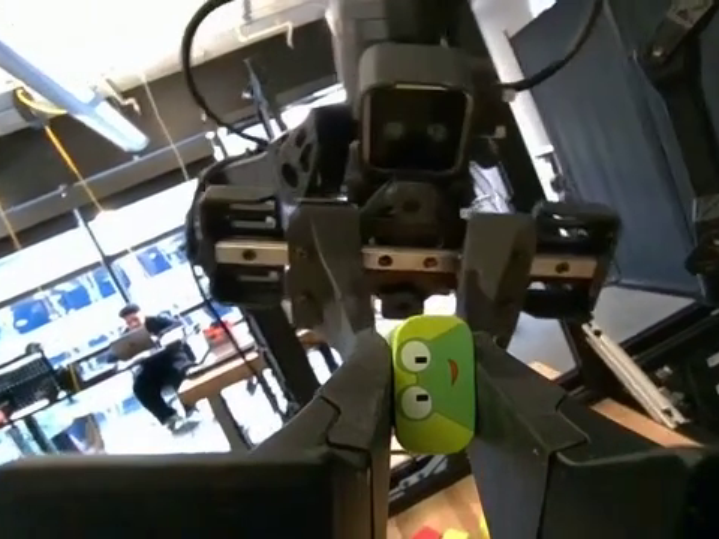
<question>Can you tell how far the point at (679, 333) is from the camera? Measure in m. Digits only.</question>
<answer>0.646</answer>
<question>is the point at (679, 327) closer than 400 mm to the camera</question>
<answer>No.</answer>
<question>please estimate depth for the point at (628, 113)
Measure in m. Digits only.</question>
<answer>2.380</answer>
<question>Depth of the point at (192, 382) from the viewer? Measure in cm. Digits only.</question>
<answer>184.9</answer>
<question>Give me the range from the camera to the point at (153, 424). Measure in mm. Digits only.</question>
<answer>3729</answer>
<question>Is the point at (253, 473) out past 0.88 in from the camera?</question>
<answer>Yes.</answer>
